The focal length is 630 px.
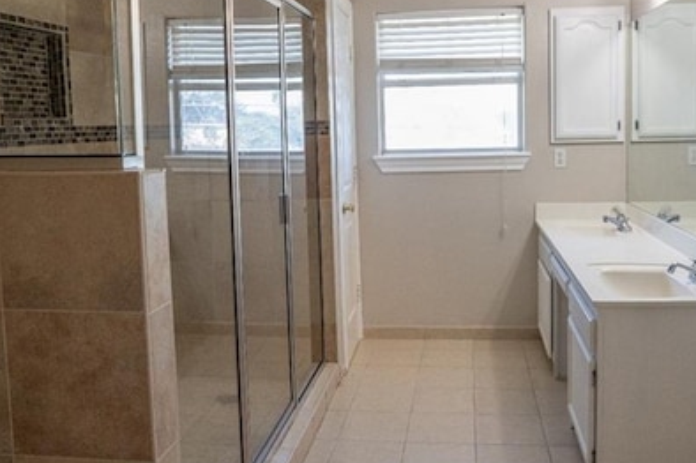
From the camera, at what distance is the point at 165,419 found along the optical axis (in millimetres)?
1634

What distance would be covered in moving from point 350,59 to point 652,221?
199cm

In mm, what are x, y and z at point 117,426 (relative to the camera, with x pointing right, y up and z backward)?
(-554, -467, -1592)

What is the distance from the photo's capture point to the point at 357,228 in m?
4.06

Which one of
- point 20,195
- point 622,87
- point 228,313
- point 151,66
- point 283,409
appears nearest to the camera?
point 20,195

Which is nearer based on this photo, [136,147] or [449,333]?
[136,147]

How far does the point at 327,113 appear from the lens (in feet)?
11.0

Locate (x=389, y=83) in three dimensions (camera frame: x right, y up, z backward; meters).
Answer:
(0.27, 0.95, -3.94)

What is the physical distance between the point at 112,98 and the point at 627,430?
2060 millimetres

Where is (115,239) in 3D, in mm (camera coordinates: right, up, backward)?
(-542, -15, -1506)

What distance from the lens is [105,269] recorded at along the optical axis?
5.00 ft

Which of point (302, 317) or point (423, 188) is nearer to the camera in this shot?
point (302, 317)

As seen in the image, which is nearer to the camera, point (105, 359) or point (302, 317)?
point (105, 359)

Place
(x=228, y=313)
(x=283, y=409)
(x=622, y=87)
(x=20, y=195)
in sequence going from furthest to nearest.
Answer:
(x=622, y=87), (x=283, y=409), (x=228, y=313), (x=20, y=195)

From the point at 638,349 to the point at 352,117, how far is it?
224cm

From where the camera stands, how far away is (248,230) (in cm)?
258

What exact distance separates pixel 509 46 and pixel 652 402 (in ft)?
7.68

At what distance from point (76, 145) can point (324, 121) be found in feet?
5.82

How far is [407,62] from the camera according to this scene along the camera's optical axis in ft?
12.8

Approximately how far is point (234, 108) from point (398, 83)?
1817 millimetres

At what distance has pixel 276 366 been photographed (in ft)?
9.63

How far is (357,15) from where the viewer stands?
388cm

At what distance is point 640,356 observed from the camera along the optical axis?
2.26 meters
